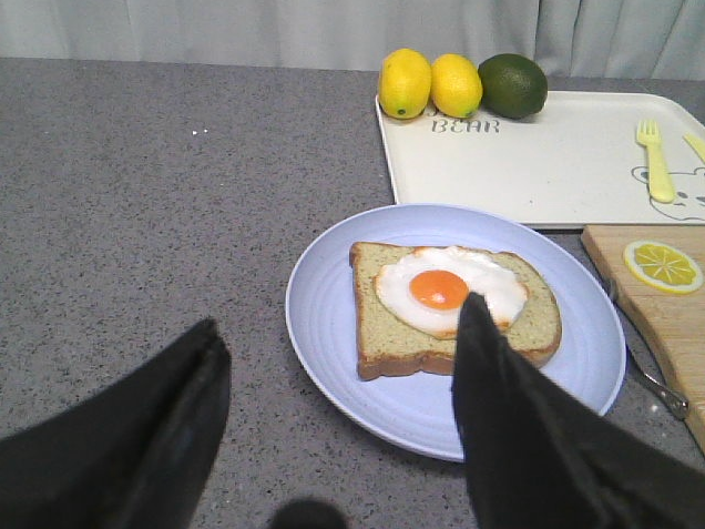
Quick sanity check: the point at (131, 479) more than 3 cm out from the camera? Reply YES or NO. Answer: YES
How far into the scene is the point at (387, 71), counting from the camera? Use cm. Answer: Close to 60.4 cm.
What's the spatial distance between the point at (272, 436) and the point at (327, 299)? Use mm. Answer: They're about 106 mm apart.
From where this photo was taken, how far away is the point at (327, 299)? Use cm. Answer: Roughly 39.7 cm.
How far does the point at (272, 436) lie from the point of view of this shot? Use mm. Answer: I'd say 328 mm.
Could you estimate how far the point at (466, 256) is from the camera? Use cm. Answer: Approximately 40.7 cm.
